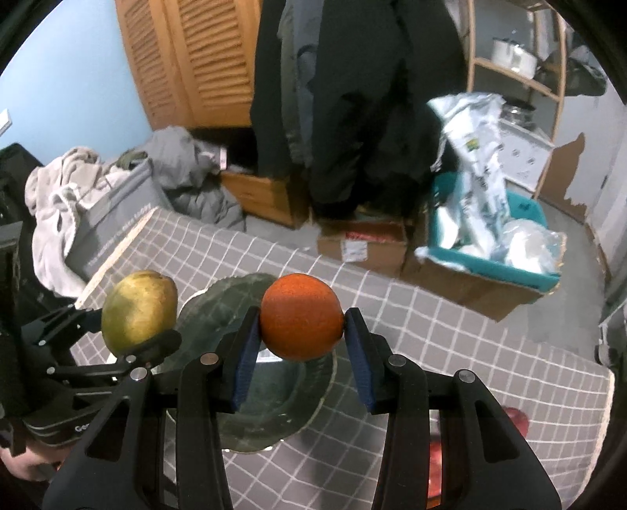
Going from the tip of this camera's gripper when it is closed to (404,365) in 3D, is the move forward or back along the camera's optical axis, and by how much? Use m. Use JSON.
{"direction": "back", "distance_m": 0.060}

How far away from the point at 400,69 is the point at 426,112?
0.105m

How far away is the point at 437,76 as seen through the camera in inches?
13.40

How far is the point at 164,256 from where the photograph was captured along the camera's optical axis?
1.472ft

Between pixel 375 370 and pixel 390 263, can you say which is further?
pixel 390 263

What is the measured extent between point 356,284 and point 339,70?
15.04 inches

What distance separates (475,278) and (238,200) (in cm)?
88.9

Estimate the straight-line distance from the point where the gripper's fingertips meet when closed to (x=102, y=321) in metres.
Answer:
0.157

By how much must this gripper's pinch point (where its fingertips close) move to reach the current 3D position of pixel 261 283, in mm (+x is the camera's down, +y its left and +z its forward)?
(5, 59, 205)

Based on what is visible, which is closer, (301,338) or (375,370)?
(375,370)

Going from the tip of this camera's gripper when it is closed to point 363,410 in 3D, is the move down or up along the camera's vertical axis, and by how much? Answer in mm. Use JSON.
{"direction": "down", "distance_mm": 144}

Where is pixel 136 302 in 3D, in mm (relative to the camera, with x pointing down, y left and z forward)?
(34, 117, 137)

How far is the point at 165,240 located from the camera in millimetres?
469

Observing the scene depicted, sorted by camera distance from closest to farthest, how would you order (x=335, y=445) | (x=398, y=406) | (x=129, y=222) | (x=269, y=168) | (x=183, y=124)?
(x=398, y=406) → (x=335, y=445) → (x=129, y=222) → (x=269, y=168) → (x=183, y=124)

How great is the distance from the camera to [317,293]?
4.27 inches

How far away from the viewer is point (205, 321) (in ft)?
1.092

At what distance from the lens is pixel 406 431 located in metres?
0.043

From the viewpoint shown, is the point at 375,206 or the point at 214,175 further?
the point at 214,175

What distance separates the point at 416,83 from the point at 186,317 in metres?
0.593

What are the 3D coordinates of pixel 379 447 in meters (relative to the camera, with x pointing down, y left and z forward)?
(0.225, -0.089, 0.204)

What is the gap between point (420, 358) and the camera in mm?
268

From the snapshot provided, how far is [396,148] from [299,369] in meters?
0.505

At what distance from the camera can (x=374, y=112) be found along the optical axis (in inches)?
16.04

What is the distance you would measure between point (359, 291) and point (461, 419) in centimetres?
29.5

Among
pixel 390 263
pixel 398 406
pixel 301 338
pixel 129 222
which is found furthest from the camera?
pixel 390 263

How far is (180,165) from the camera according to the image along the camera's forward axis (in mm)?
699

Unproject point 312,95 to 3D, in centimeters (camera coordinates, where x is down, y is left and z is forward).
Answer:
(-32.8, -2.0, 42.4)
